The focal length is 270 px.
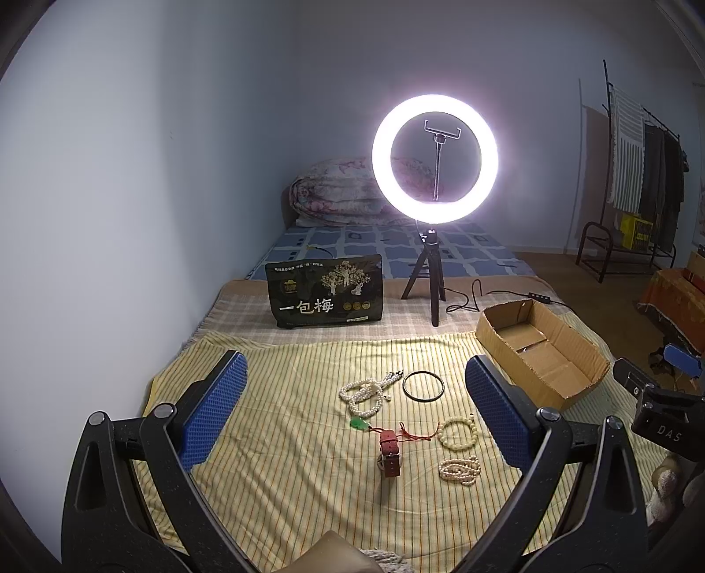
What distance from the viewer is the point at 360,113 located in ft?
4.935

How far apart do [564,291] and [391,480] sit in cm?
164.7

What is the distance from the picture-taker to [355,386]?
422 mm

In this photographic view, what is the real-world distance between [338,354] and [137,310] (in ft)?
1.265

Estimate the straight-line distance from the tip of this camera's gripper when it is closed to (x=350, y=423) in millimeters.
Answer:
288

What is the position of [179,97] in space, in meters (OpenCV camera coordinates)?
(-0.390, -0.407, 0.414)

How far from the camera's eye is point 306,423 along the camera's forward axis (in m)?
0.355

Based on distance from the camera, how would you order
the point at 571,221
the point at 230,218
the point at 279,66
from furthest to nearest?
1. the point at 571,221
2. the point at 279,66
3. the point at 230,218

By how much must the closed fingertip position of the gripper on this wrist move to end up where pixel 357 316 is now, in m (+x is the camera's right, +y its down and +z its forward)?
(0.009, 0.047, 0.448)

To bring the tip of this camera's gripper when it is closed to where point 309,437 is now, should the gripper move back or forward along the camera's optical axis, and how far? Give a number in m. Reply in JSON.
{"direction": "forward", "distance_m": 0.201}

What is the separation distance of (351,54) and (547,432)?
195.3 cm

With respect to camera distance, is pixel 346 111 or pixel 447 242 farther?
pixel 346 111

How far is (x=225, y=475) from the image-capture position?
10.22 inches

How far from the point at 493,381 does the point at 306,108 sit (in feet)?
6.074

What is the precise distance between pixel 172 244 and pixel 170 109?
0.989 ft

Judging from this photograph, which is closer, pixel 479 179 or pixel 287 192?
pixel 479 179

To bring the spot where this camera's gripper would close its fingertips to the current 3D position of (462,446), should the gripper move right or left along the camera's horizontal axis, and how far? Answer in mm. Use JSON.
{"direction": "right", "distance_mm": 151}

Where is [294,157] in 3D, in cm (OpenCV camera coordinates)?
(-34.2, -70.8, 145.6)

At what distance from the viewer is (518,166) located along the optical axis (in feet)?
5.237

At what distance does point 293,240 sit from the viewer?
1169mm

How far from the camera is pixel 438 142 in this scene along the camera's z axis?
454mm

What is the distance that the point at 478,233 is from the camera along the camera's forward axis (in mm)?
1239

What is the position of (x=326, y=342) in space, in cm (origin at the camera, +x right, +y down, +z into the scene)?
(-5.3, 12.8, 52.9)

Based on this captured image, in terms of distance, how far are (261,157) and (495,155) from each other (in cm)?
86.2

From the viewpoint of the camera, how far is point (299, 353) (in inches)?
19.37

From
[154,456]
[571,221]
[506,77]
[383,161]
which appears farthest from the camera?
[571,221]
